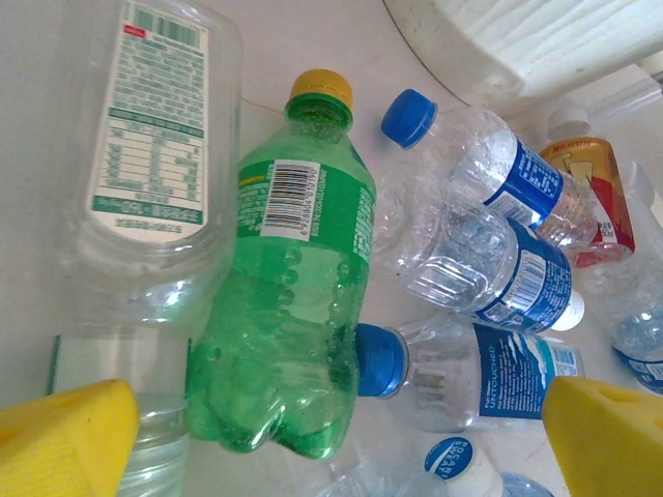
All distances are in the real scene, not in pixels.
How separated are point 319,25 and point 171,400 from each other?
0.753 ft

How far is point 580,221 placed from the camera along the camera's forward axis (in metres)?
0.257

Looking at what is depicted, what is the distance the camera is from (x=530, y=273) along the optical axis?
207 millimetres

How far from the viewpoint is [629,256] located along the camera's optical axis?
306 millimetres

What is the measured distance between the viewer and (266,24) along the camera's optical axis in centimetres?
22.8

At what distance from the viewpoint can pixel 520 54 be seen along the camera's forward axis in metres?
0.266

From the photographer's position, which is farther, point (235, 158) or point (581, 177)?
point (581, 177)

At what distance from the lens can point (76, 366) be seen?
4.33 inches

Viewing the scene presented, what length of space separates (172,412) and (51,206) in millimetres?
91

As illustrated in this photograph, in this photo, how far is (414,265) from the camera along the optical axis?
18.5 cm

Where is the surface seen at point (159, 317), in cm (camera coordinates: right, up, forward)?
(-5.1, -2.1, 12.0)

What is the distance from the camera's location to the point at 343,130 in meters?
0.181

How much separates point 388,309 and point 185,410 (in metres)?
0.129

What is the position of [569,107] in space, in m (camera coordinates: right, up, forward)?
(0.200, 0.119, 0.341)

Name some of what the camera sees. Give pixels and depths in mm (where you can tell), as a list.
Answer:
- yellow cap (323, 85): 183 mm
- large clear bottle (154, 155)

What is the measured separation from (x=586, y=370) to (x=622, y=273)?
0.086m

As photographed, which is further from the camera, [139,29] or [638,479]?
[139,29]

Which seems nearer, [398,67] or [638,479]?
[638,479]
